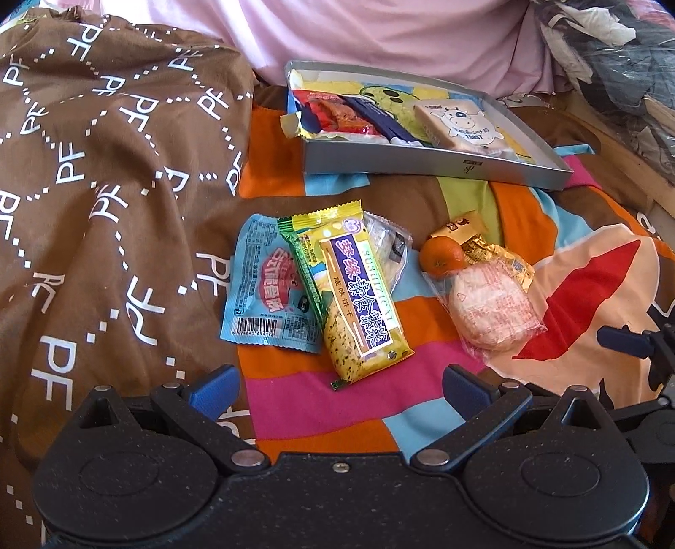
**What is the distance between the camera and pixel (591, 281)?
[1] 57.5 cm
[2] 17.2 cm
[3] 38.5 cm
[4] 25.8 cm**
4

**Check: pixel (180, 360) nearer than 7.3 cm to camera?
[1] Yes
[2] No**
2

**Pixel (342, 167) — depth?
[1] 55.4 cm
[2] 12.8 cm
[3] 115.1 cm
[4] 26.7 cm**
4

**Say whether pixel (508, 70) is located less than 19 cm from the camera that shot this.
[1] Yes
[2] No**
2

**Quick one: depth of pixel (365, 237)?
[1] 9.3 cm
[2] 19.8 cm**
2

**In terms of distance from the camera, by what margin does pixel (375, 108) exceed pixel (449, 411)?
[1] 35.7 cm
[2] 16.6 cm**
2

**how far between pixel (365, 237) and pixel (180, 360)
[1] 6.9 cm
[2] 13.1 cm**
2

